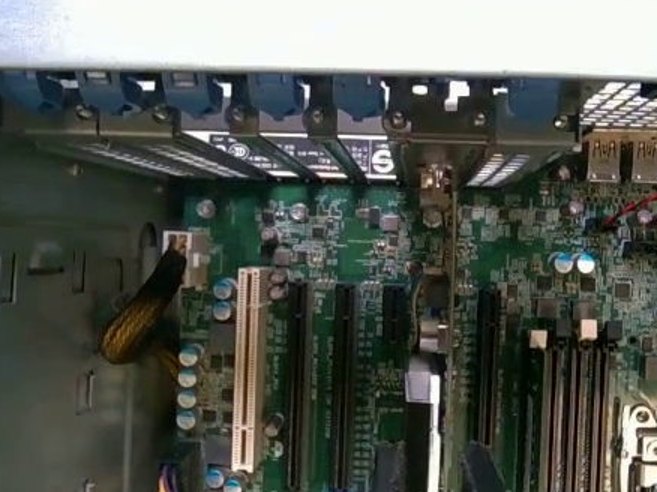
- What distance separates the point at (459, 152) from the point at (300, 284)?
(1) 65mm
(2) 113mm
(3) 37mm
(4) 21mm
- 2
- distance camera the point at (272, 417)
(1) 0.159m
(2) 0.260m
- 2
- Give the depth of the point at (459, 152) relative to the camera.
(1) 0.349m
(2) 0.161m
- 2
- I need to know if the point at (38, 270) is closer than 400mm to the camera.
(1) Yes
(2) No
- 1
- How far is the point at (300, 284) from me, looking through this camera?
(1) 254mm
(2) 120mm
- 1
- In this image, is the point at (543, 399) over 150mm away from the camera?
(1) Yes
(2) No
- 1
